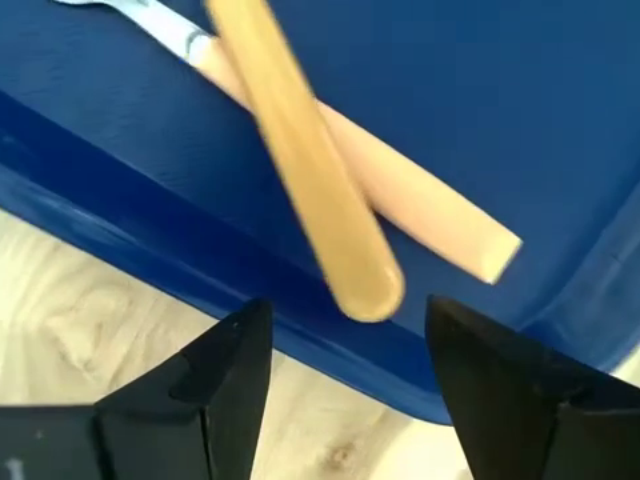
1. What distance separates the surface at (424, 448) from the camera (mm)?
175 millimeters.
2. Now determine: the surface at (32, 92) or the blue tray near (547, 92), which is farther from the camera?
The blue tray near (547, 92).
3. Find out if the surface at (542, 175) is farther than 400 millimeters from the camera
Nope.
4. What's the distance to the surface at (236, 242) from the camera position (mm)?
134 millimeters.
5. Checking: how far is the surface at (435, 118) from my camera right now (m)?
0.140 meters.
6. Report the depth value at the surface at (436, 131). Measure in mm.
142 millimeters.
